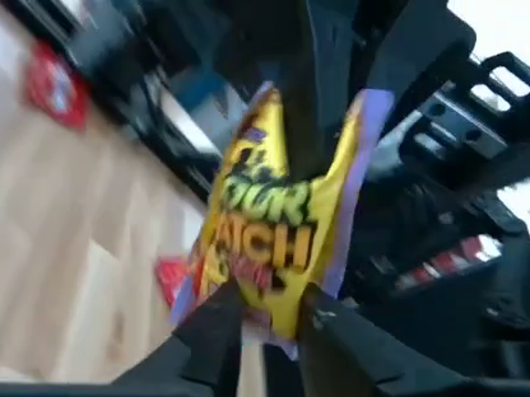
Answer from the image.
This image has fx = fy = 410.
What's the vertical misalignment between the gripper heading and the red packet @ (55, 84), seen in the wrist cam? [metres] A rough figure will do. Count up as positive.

+0.05

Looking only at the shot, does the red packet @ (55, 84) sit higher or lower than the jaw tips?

higher

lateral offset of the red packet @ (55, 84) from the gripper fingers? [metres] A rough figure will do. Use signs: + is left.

+0.20

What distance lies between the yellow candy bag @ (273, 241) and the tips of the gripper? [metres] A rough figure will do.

0.02

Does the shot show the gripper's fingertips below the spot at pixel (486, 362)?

no

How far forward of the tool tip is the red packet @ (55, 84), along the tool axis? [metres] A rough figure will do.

0.36

